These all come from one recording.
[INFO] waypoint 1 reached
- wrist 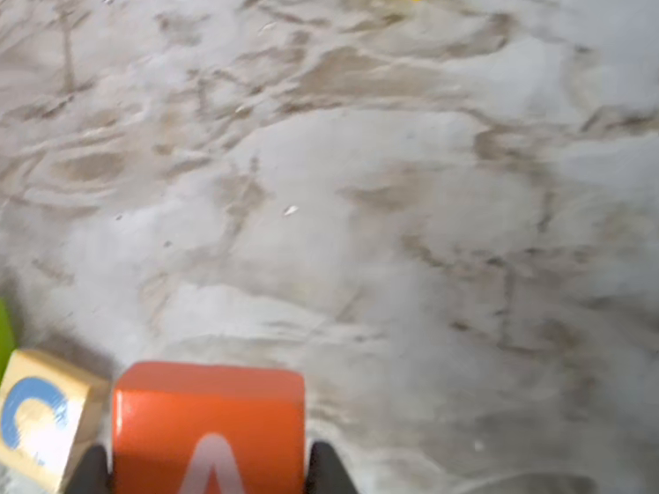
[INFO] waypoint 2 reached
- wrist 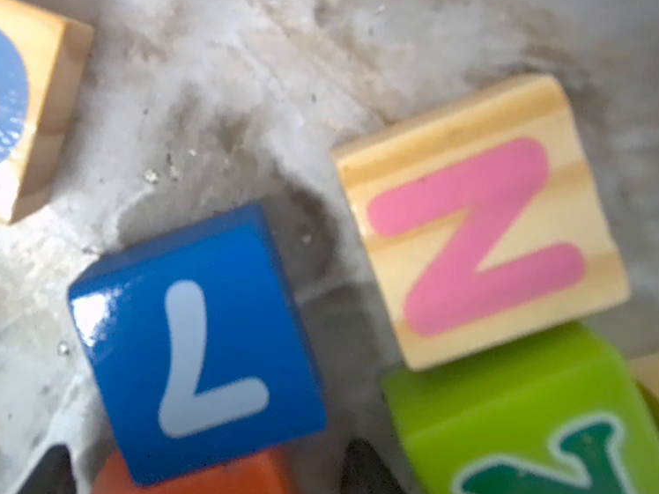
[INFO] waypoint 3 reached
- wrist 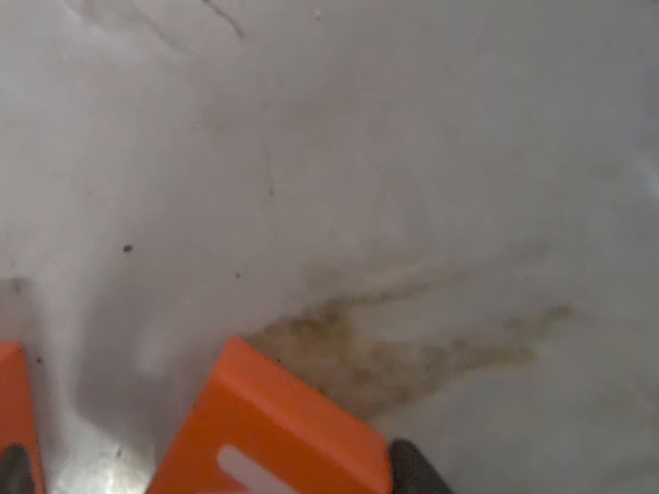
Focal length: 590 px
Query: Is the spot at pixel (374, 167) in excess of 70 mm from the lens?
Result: yes
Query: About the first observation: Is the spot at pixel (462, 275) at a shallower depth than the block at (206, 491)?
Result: no
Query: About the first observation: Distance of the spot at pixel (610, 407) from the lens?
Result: The camera is 174 mm from the spot at pixel (610, 407).
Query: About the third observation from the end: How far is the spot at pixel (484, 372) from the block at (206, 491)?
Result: Straight line: 104 mm.
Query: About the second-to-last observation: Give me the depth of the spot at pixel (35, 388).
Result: Looks like 99 mm.
